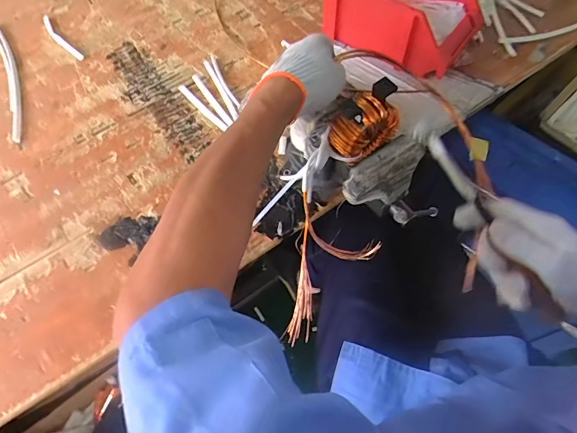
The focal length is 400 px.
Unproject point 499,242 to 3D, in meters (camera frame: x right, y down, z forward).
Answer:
(0.214, 0.026, 0.405)

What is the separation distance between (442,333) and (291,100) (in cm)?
44.0

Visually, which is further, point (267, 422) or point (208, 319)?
point (208, 319)

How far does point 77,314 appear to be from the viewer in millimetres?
512

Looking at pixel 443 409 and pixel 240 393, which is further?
pixel 443 409

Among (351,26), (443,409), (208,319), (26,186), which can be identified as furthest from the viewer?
(351,26)

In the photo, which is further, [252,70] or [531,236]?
[252,70]

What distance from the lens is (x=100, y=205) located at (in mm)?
584

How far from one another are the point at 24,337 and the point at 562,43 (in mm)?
922

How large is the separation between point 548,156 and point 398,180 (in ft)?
1.335

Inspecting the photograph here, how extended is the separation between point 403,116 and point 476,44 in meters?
0.165

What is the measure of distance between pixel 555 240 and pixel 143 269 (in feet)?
1.257

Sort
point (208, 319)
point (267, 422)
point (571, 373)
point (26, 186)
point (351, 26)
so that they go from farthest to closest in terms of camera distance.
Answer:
point (351, 26), point (26, 186), point (571, 373), point (208, 319), point (267, 422)

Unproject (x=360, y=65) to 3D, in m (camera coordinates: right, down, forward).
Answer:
(0.120, -0.253, 0.670)

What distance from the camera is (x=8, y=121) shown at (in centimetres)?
67.0

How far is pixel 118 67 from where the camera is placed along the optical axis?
0.726 metres

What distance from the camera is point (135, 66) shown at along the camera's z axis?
0.725 m

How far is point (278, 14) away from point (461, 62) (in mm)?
355

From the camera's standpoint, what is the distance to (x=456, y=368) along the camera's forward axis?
53.7 centimetres

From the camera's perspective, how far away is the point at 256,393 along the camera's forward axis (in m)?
0.182

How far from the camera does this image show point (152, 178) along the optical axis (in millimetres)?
604

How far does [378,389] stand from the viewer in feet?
1.757

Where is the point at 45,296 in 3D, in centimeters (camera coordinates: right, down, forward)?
(-32.0, 10.5, 52.5)
